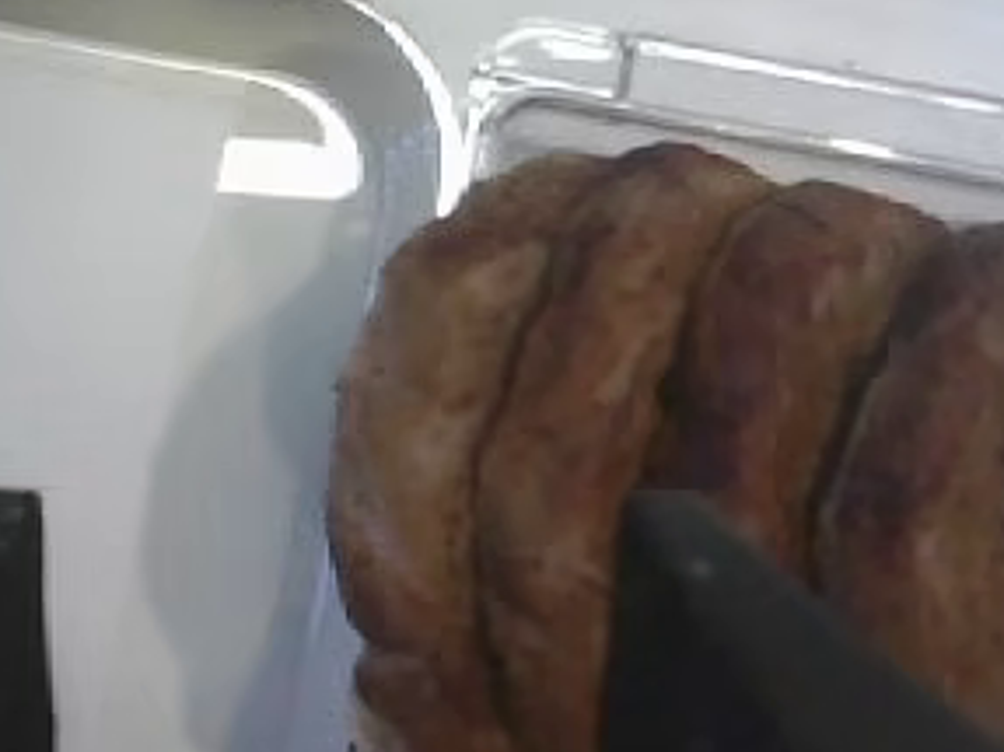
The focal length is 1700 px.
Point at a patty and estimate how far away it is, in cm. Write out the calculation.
Location: (564, 452)
Opposite edges: (514, 724), (671, 143)
Span in pixels = √((671 − 514)² + (724 − 143)²) = 602 px
Physical span ≈ 7.9 cm
Distance = focal length × physical span / span in pixels = 1700 × 7.9 / 602 = 22.3 cm
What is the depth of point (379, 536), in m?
0.206
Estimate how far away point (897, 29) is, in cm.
28.8
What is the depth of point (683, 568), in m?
0.104
